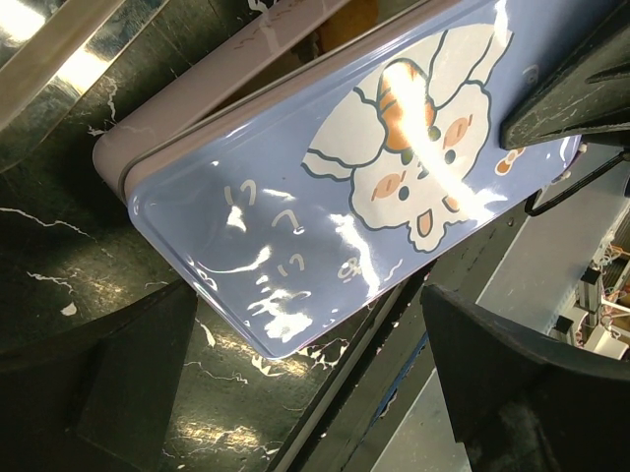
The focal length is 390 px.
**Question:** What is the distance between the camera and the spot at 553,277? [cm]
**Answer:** 60.8 cm.

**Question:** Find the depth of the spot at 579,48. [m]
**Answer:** 0.140 m.

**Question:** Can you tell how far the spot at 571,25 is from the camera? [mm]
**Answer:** 145 mm.

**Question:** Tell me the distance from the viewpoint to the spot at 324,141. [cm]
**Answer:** 12.3 cm.

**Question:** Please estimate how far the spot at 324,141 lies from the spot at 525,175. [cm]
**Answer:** 12.1 cm.

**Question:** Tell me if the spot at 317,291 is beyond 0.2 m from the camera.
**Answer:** No.

